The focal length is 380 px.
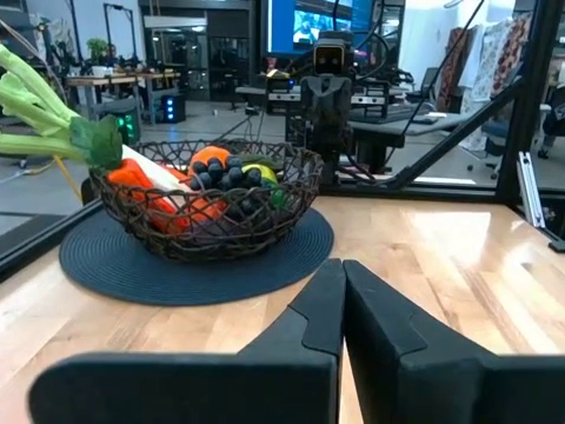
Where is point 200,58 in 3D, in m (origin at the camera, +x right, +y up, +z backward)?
(-1.131, 2.138, -5.387)

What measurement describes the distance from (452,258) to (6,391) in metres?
0.492

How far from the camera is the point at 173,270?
0.458 meters

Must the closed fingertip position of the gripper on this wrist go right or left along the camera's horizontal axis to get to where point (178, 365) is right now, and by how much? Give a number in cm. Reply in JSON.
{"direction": "left", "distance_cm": 2.7}

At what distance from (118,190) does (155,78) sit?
5.547m

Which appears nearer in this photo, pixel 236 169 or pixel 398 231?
pixel 236 169

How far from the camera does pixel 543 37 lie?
24.31 inches

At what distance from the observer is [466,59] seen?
550.5 cm

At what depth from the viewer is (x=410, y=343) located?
61 millimetres

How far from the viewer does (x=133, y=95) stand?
207.21 inches

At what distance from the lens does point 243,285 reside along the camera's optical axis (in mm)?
432

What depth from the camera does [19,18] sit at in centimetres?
407.9

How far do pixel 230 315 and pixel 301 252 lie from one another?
15.3 centimetres

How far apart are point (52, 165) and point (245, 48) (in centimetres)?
289.3

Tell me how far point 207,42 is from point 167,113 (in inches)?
44.30

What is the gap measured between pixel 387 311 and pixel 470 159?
500.9cm

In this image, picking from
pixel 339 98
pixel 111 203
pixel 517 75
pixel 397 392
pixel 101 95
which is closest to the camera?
pixel 397 392

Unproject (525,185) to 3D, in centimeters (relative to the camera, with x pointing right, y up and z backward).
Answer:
(44.1, 4.8, -66.1)

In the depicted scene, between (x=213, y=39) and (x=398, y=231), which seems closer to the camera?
(x=398, y=231)

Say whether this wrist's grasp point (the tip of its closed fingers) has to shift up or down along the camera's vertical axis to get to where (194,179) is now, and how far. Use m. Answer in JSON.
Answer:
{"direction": "up", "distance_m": 0.061}

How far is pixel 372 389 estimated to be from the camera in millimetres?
74

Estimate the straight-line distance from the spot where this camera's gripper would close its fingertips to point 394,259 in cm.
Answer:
41.6

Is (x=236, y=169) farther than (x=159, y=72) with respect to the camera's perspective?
No

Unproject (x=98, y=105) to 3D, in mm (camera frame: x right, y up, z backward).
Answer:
(-2223, 1288, -4740)

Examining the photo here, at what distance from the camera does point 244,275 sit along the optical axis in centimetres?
45.3

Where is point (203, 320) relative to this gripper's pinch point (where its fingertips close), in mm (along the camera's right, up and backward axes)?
(-94, -87, -268)

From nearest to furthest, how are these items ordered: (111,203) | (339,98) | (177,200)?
(177,200) < (111,203) < (339,98)
